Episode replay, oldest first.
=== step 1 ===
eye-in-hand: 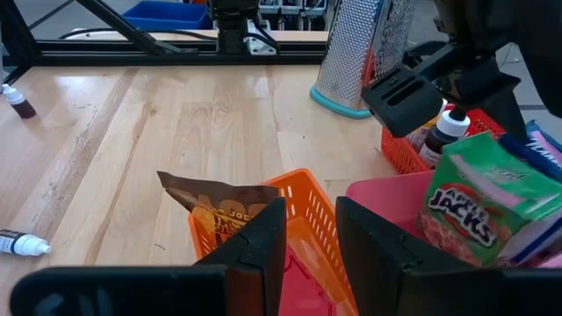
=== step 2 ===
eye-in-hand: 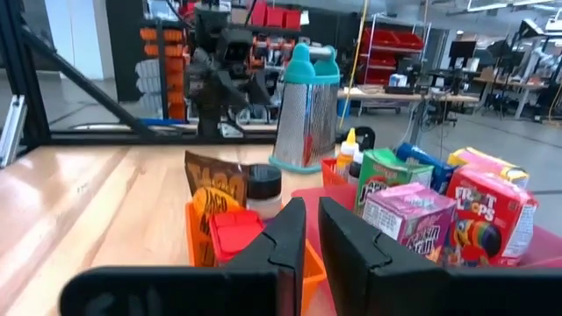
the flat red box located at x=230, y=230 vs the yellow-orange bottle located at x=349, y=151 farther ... The yellow-orange bottle.
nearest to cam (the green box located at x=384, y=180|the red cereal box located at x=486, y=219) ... The red cereal box.
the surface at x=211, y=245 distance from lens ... 0.31 m.
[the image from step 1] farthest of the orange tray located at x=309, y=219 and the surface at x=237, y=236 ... The orange tray located at x=309, y=219.
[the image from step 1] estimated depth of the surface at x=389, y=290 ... 0.06 m.
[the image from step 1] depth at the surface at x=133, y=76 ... 0.50 m.
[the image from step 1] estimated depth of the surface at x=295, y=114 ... 0.44 m.
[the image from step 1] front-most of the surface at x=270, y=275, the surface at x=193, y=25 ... The surface at x=270, y=275.
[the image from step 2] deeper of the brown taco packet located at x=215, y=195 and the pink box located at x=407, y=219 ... The brown taco packet.
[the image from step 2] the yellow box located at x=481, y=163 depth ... 0.32 m.
